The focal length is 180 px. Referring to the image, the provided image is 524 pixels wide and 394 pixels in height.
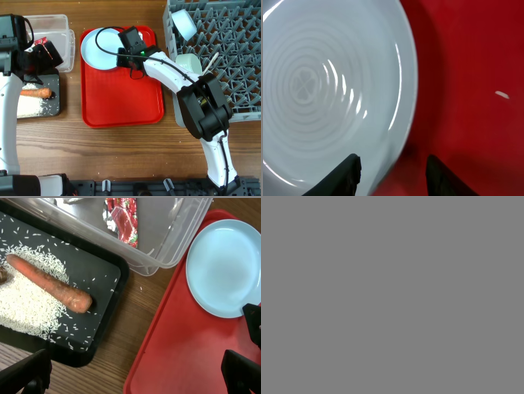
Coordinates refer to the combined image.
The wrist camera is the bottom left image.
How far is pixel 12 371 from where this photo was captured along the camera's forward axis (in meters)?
0.070

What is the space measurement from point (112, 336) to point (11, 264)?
196 millimetres

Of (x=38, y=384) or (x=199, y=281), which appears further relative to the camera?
(x=199, y=281)

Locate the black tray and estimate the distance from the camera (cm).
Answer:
(106, 315), 30.8 cm

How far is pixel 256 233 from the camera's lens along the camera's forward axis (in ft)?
1.072

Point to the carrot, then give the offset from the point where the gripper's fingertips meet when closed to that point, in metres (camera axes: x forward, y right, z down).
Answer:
[50,284], offset (0.177, -0.124, -0.051)

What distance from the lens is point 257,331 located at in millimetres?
268

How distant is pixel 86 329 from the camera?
0.310 metres

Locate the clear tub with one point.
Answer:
(165, 244)

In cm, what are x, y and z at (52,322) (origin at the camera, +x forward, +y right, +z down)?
(30.0, -13.0, 4.5)

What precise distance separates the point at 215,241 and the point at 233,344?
0.212 metres

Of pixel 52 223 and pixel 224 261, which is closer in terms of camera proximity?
pixel 52 223

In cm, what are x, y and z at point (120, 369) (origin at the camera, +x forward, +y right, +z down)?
(32.4, -1.8, 13.4)

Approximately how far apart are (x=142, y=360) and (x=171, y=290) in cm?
14.1

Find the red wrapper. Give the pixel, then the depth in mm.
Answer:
(124, 217), 295 mm

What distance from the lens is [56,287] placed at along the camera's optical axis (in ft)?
0.892

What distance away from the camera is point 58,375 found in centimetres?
30.9

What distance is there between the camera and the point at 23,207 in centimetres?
28.7

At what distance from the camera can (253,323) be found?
283 millimetres

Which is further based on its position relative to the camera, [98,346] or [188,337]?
[188,337]

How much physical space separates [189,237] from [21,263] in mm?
247
